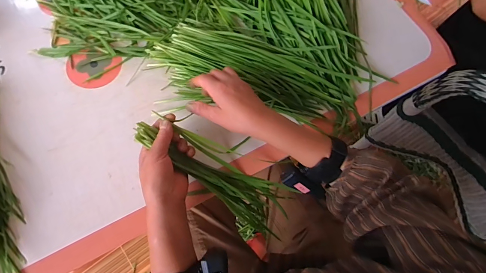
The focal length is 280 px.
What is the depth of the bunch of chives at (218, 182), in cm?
43.4
